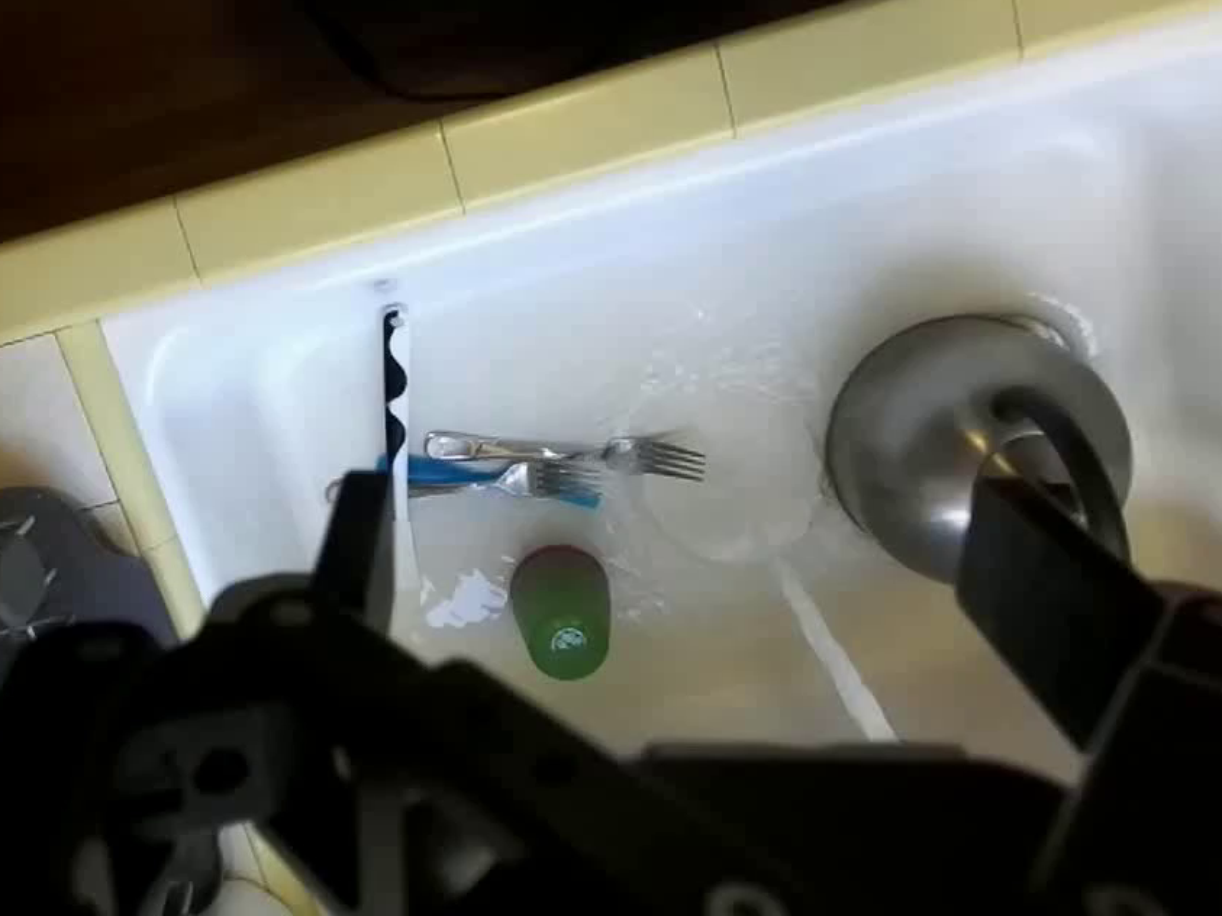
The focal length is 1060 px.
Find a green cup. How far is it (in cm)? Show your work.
Location: (564, 626)
Edge pixels: (510, 613), (611, 613)
Size in pixels = 611 - 510 = 101 px
Physical size ≈ 7.6 cm
Depth = focal length × physical size / size in pixels = 1060 × 7.6 / 101 = 79.8 cm
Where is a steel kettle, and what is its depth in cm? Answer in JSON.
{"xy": [915, 436], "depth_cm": 74.3}
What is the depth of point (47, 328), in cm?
62.3
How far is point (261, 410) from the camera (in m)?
0.790
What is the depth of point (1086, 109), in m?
0.726
